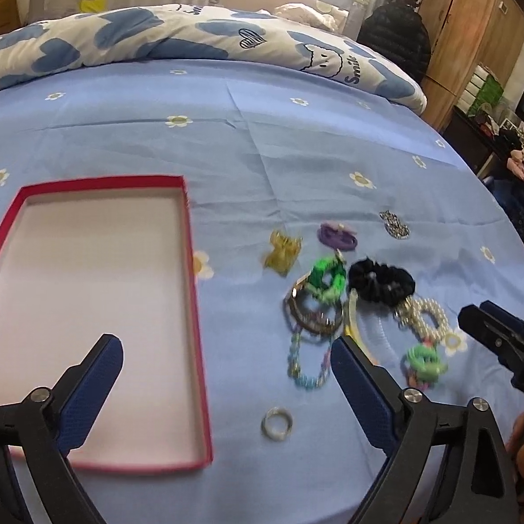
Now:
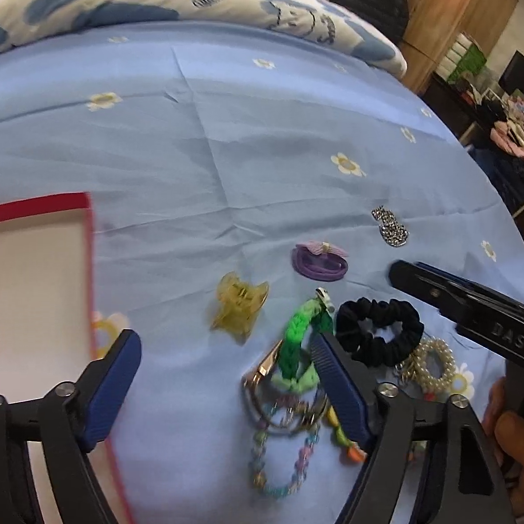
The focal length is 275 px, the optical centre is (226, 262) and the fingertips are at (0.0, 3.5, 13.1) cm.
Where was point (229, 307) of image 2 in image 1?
[277, 250]
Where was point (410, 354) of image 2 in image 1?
[406, 302]
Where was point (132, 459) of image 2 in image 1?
[204, 344]
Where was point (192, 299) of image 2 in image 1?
[250, 248]
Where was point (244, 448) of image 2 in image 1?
[284, 345]
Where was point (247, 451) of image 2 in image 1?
[286, 347]
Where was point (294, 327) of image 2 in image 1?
[318, 263]
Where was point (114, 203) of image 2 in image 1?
[195, 188]
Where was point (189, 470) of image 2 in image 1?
[244, 356]
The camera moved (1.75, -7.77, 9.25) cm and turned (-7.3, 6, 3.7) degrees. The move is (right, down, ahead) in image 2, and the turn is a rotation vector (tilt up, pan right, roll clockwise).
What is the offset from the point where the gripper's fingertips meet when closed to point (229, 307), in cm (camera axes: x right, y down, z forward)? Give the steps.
In image 1: (277, 250)
Lens distortion: small
With the camera's turn undone = (277, 250) rotated by (7.3, -6, -3.7) degrees = (246, 213)
Disparity in y = 213 − 307 = -94 px
Pixels from centre = 213 − 262 = -49 px
Depth = (focal length × move down − pixels from centre × move ahead) ÷ disparity = (275 × (-7.77) − (-49) × 9.25) ÷ (-94) = (-2136.75 − (-453.25)) ÷ (-94) = -1683.5 ÷ (-94) = 17.9 cm
Right of the camera = (x − centre x) × depth ÷ focal length = (229 − 226) × 17.9 ÷ 275 = 0.2 cm
Down from the camera = (y − centre y) × depth ÷ focal length = (307 − 262) × 17.9 ÷ 275 = 2.9 cm
From the fingertips = (right, down, depth) − fingertips = (0.2, 2.9, 17.9) − (0.0, 3.5, 13.1) = (0.2, -0.6, 4.8) cm
Between the fingers? no
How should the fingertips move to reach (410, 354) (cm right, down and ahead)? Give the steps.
In image 1: (406, 302)
Lens distortion: too large to triangulate
Depth ≈ 19.4 cm
Right of the camera ≈ 16.4 cm
Down from the camera ≈ 8.1 cm
From the fingertips = (right, down, depth) − fingertips = (16.4, 8.1, 19.4) − (0.0, 3.5, 13.1) = (16.4, 4.6, 6.3) cm
Between the fingers? no
